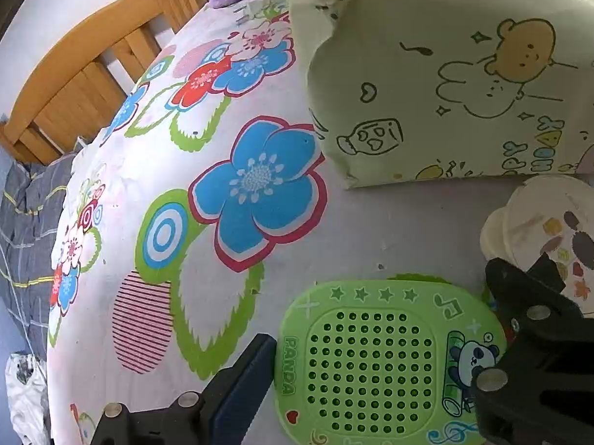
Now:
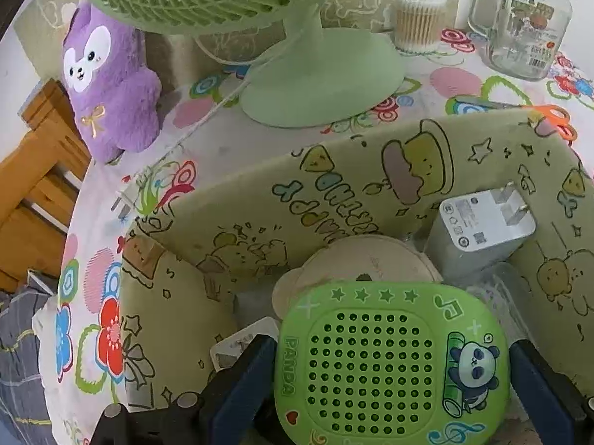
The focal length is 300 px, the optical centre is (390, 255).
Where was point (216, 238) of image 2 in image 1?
out of view
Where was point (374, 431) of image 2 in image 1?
moved
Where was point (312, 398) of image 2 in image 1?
moved
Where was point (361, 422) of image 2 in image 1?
moved
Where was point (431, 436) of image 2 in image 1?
moved
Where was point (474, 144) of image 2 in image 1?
out of view
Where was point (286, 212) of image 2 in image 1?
out of view
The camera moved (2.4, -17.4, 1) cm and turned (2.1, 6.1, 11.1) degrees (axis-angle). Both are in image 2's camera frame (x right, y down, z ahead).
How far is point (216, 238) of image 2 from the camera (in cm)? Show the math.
Same point in image 1: out of view, so can't triangulate
Estimated depth: about 11.4 cm
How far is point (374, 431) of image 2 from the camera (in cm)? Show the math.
Same point in image 1: it moved, so can't triangulate
Estimated depth: about 9.6 cm
